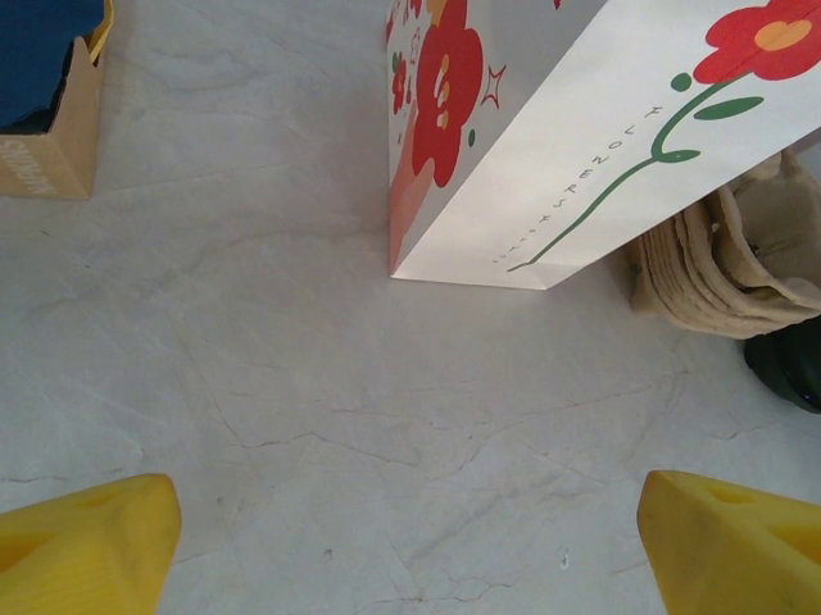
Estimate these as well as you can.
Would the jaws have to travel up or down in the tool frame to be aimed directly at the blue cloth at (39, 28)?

up

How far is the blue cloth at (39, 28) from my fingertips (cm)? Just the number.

28.8

